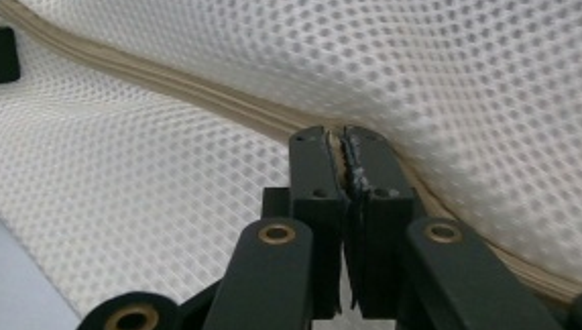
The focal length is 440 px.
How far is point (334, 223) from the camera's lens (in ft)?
0.25

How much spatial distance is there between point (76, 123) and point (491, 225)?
5.83 inches

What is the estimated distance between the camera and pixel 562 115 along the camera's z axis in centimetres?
9.4

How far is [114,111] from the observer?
0.16m

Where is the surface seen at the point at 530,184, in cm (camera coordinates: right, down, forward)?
(5.0, 0.4, 9.1)

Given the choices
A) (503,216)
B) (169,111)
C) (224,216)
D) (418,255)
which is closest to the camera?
(418,255)

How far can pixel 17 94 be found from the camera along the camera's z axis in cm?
18.9

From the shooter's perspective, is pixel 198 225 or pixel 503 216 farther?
pixel 198 225

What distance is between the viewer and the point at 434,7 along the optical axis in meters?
0.10

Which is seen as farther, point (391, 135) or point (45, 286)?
point (45, 286)

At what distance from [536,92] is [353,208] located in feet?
0.17

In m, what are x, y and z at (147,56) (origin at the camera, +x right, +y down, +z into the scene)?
(-0.050, -0.038, 0.156)

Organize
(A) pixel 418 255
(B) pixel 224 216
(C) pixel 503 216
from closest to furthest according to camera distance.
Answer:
(A) pixel 418 255 < (C) pixel 503 216 < (B) pixel 224 216

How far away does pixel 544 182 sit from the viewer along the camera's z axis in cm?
9.1

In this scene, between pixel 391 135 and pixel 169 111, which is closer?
pixel 391 135

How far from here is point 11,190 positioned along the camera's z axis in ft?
0.54

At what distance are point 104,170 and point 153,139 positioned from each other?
0.072 feet

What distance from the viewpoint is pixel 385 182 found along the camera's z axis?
0.258 ft

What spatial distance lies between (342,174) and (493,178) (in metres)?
0.03

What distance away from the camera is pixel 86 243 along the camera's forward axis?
140 mm

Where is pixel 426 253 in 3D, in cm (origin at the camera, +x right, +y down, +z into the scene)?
(2.0, 1.3, 6.4)

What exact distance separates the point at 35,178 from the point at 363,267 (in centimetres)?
13.8
